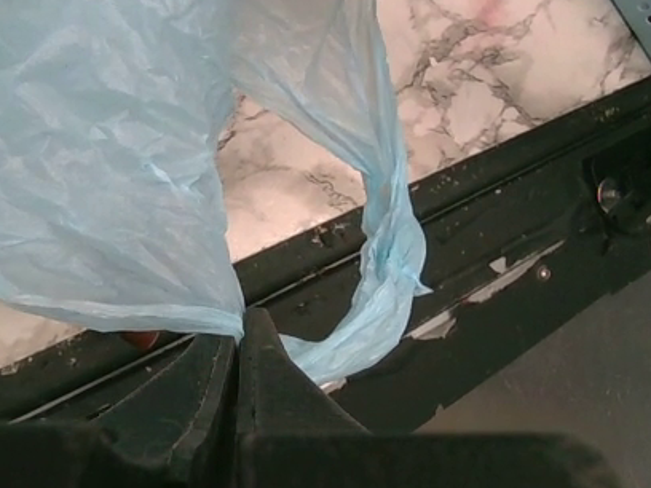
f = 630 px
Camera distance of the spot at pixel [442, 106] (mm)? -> 450
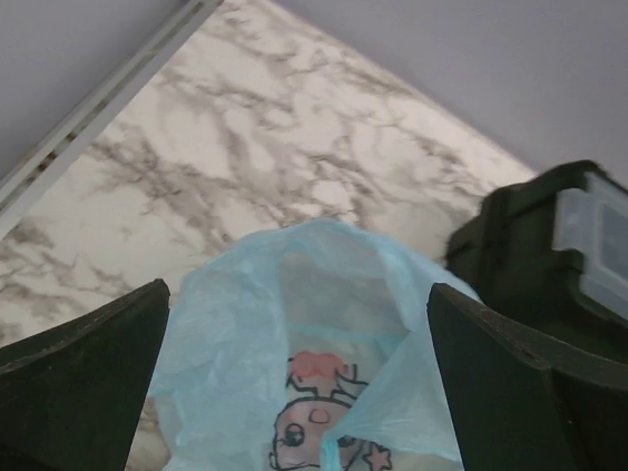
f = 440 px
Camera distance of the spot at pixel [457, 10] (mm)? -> 584
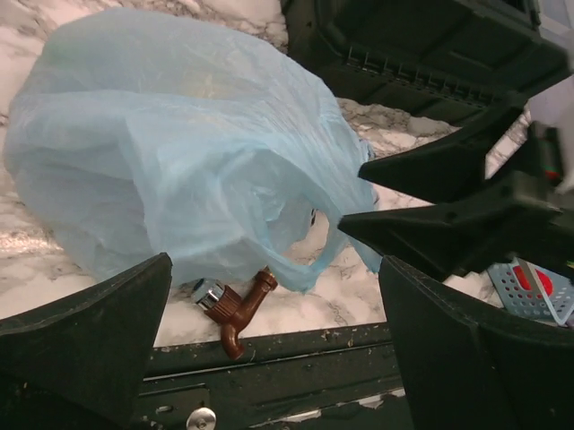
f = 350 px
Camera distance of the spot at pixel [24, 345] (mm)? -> 66
